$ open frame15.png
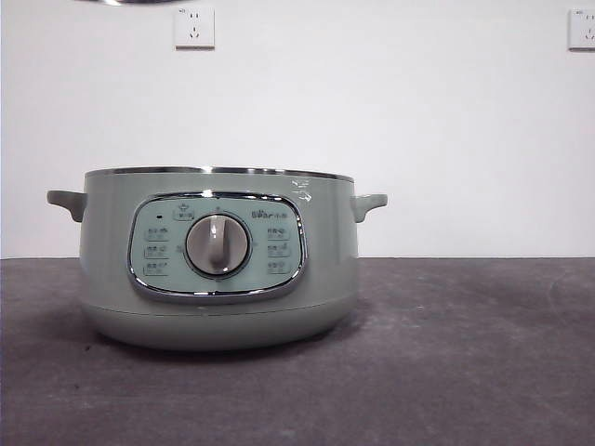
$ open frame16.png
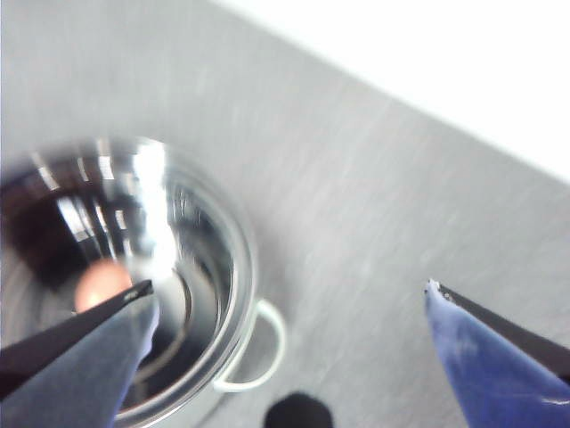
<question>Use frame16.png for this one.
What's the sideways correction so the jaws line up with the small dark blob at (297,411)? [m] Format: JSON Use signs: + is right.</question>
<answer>{"right_m": 0.006}</answer>
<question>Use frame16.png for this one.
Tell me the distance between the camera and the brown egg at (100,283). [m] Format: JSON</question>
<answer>{"result_m": 0.348}</answer>
